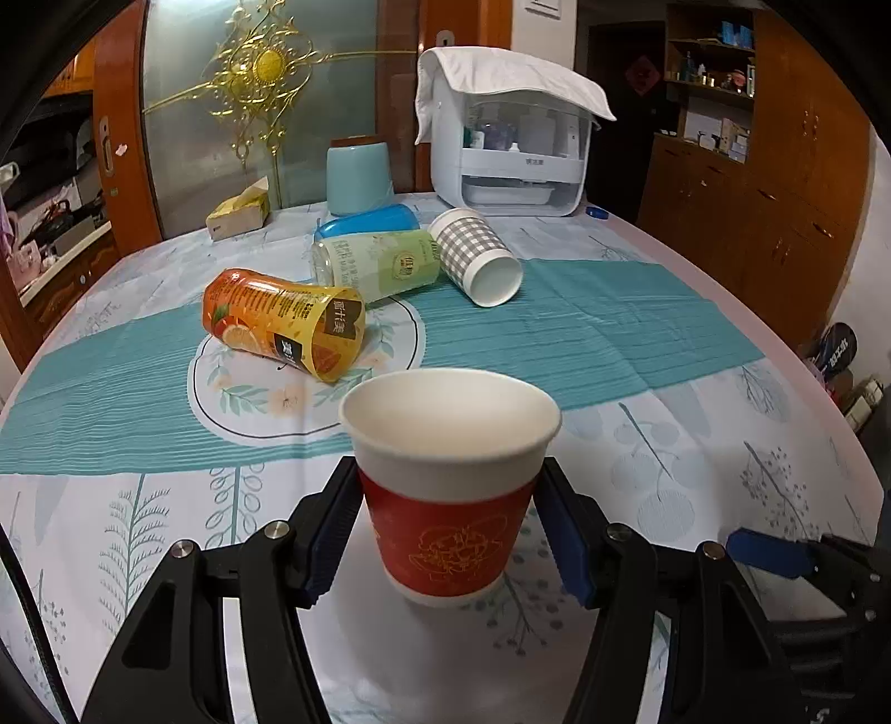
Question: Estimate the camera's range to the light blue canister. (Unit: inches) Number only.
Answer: 18.1

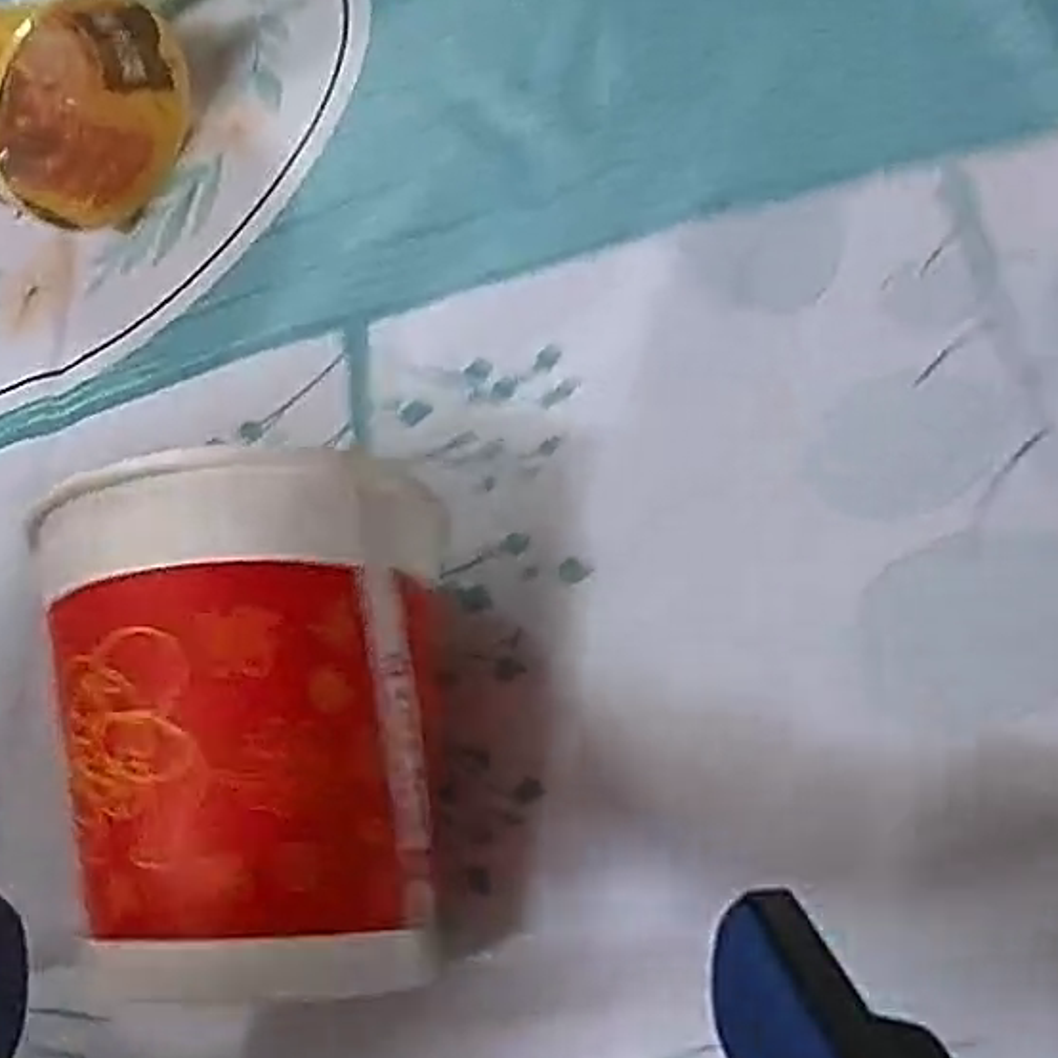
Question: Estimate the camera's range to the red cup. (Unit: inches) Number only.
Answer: 6.2

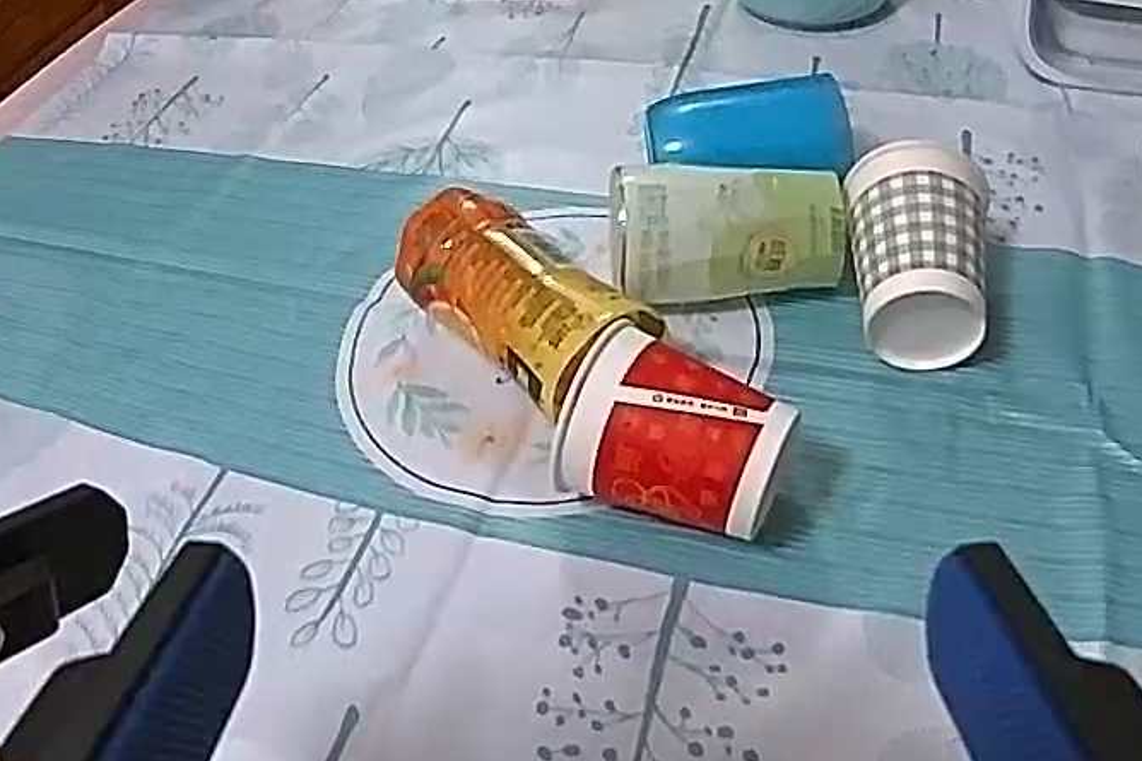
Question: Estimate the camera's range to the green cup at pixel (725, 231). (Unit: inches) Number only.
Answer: 18.3

